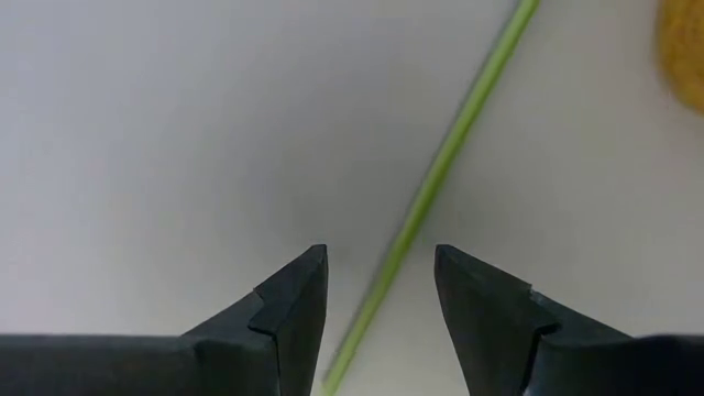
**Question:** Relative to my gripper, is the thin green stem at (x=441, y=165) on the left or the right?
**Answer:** Right

